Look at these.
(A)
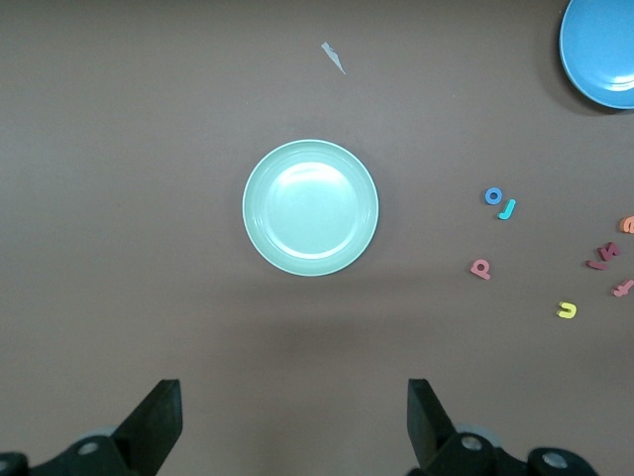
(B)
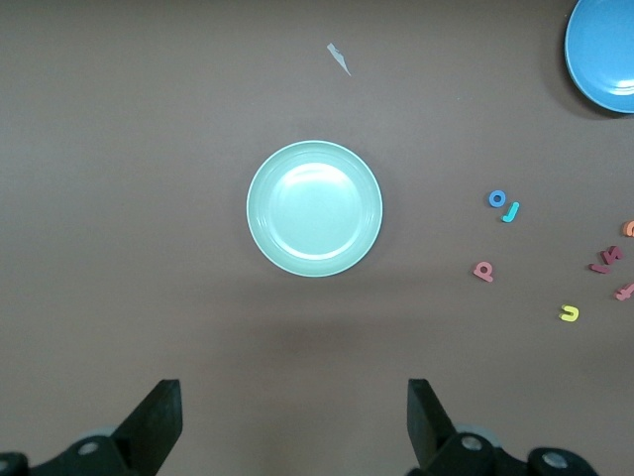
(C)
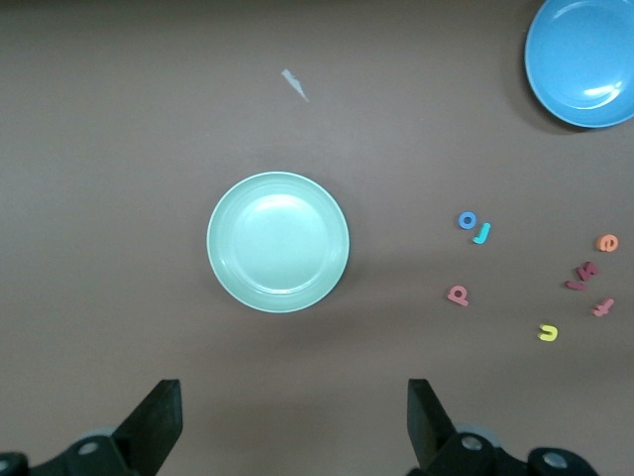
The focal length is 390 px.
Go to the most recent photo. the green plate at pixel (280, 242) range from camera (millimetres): 553
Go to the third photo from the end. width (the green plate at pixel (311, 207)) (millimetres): 198
